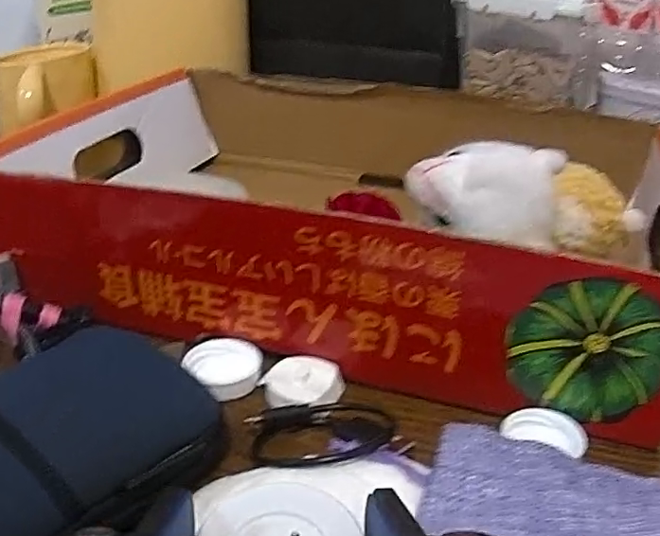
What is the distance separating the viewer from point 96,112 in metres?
0.40

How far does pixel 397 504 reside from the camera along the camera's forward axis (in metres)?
0.12

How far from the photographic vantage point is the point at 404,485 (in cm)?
20.1

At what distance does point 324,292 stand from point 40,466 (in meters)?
0.12

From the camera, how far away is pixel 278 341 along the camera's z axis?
27.5 centimetres

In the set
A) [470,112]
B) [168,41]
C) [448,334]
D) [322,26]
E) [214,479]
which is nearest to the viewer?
[214,479]

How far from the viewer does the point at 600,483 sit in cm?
19.8

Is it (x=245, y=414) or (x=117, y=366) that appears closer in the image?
(x=117, y=366)

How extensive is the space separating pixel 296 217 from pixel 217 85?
27.5 cm

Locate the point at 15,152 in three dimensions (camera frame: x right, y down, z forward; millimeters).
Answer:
(-161, -63, 338)

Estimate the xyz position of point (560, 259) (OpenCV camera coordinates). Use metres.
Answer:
(0.074, -0.004, 0.219)

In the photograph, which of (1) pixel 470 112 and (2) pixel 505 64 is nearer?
(1) pixel 470 112

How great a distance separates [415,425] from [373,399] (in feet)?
0.07

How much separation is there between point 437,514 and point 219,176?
0.34 metres

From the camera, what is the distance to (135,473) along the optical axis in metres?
0.19

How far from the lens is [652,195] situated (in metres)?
0.36

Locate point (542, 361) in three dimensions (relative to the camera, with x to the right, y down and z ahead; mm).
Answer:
(74, 31, 237)

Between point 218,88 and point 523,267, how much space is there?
325 mm

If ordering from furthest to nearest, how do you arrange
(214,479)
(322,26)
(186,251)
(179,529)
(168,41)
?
(322,26), (168,41), (186,251), (214,479), (179,529)

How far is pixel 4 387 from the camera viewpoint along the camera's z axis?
20.9cm

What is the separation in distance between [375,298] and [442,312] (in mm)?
24

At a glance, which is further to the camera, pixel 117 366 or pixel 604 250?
pixel 604 250

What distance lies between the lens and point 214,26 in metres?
0.57
